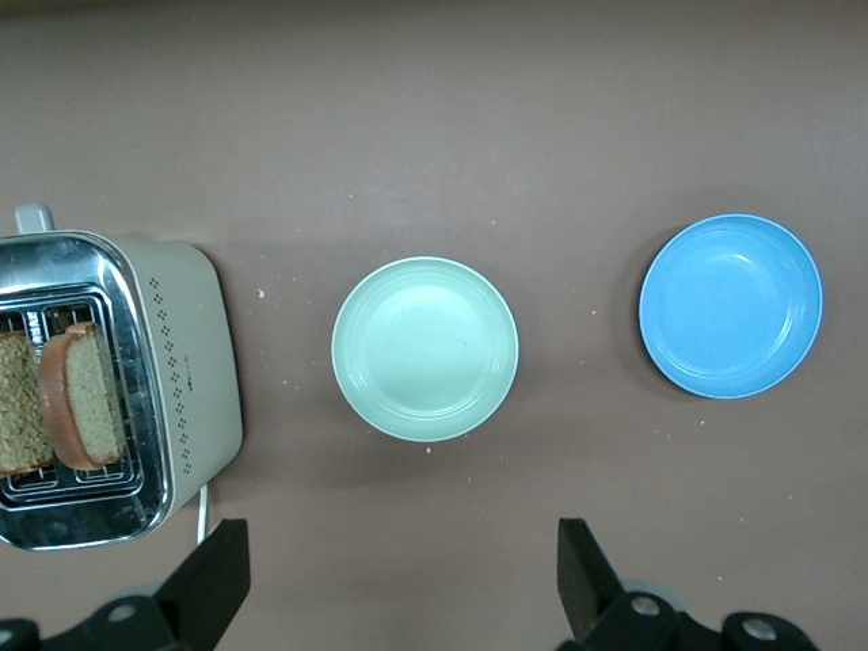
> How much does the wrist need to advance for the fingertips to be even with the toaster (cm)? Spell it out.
Twenty-seven centimetres
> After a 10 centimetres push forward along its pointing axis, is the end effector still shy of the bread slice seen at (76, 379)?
Yes
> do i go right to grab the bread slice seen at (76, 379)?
No
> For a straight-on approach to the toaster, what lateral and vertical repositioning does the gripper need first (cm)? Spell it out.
Left by twenty-two centimetres, then up by seven centimetres
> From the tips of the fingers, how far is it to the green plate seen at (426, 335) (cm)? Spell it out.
Forty-two centimetres
